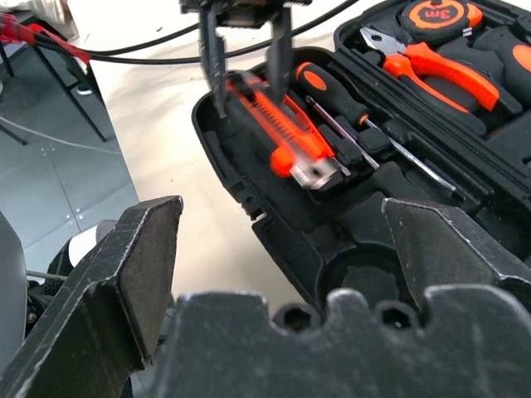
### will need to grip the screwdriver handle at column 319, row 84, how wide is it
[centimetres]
2.3 centimeters

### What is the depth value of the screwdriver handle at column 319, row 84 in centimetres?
27.1 centimeters

